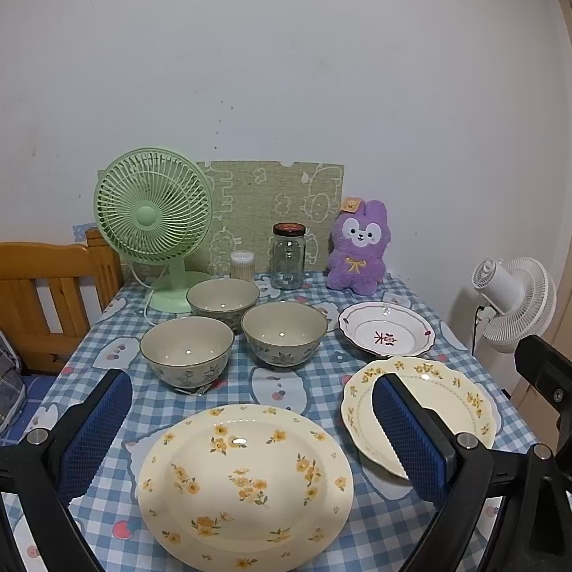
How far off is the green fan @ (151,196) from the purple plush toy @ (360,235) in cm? approximately 44.9 centimetres
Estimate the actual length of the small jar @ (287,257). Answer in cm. approximately 15.1 centimetres
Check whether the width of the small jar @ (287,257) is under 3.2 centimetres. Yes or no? no
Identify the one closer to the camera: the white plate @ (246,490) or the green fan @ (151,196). the white plate
